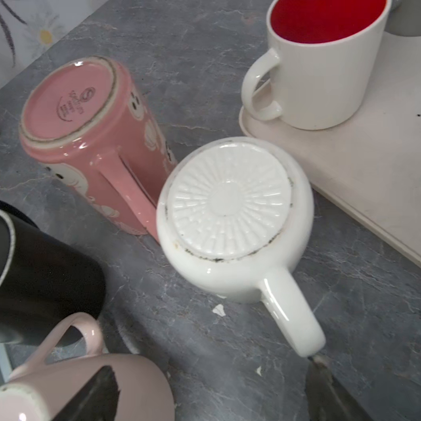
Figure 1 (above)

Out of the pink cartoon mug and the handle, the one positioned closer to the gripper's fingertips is the handle.
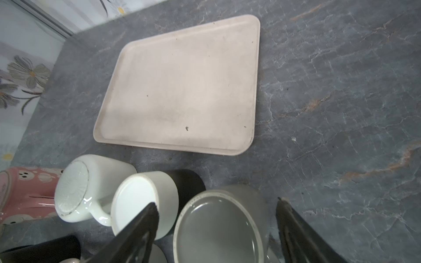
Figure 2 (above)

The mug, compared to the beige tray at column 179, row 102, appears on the left side in the image.
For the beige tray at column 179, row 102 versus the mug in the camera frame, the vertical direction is up.
